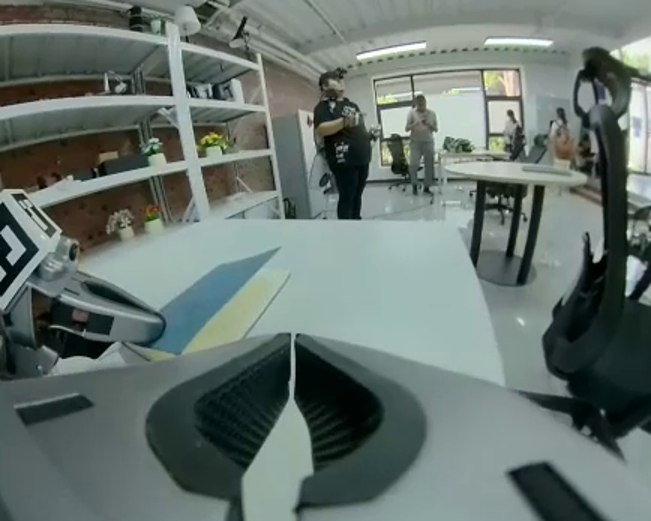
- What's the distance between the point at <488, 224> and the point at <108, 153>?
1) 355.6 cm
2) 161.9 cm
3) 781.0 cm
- 1
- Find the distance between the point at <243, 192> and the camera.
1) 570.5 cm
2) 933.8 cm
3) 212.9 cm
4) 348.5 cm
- 3
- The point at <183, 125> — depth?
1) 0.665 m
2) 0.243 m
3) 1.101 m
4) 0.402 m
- 3
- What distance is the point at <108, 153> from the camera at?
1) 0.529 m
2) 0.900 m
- 2
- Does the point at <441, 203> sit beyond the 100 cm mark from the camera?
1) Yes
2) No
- 1
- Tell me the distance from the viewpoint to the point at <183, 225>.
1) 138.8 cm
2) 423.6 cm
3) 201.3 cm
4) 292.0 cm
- 1
